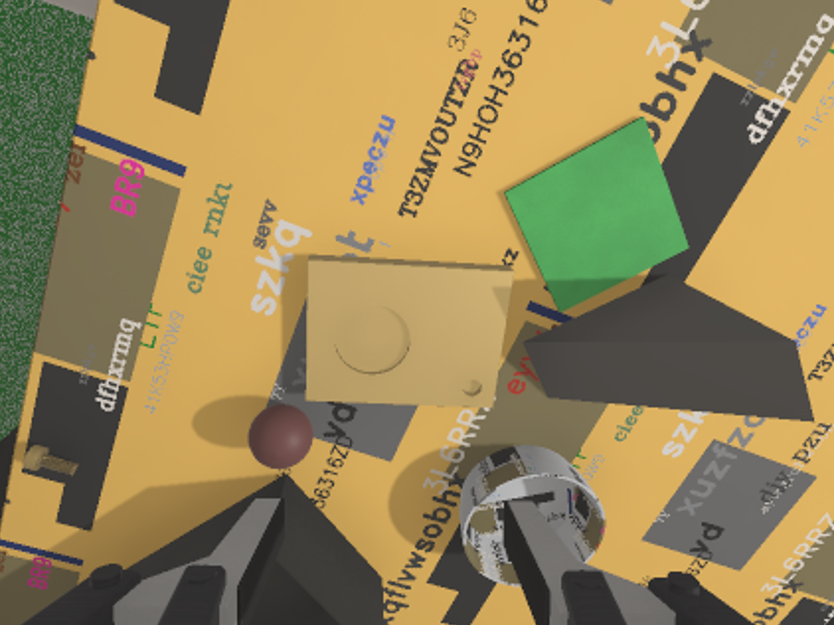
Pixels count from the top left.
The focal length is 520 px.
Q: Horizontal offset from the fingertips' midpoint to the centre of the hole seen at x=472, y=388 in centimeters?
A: ~9.6 cm
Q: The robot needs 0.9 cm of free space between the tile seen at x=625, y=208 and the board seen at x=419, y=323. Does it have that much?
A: yep
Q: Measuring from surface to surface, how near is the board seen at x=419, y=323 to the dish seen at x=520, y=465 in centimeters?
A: ~3.9 cm
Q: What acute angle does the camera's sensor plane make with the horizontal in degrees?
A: ~21 degrees
